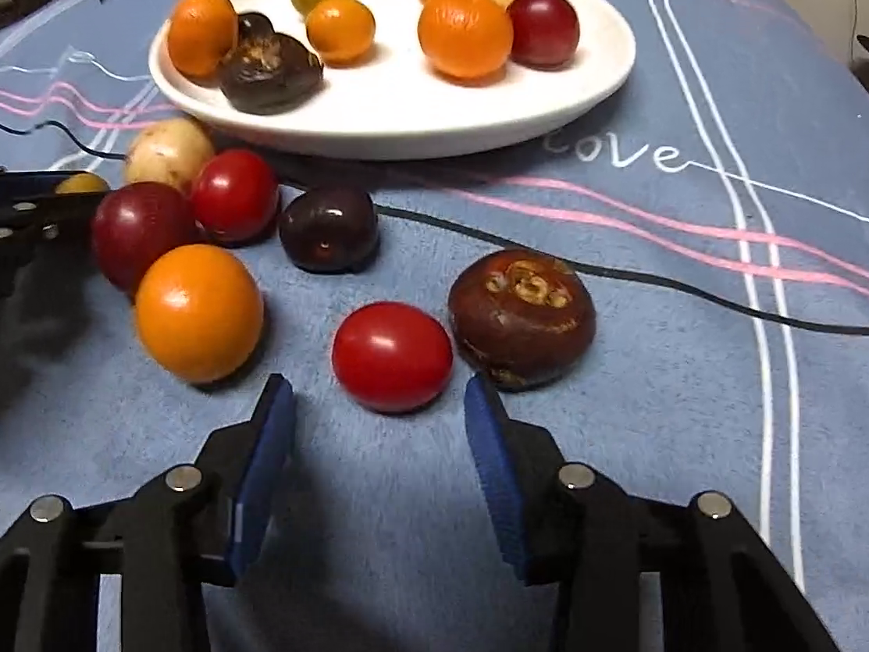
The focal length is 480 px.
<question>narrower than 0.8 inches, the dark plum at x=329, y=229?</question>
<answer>no</answer>
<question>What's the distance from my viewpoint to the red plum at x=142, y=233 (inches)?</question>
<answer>5.3</answer>
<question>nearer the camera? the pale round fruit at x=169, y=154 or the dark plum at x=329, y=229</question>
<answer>dark plum</answer>
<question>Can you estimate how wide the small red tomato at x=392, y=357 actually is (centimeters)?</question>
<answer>3.0</answer>
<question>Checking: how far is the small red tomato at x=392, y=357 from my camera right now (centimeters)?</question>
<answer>11.3</answer>
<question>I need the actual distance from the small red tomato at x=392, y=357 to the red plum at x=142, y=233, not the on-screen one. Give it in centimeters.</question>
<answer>8.5</answer>
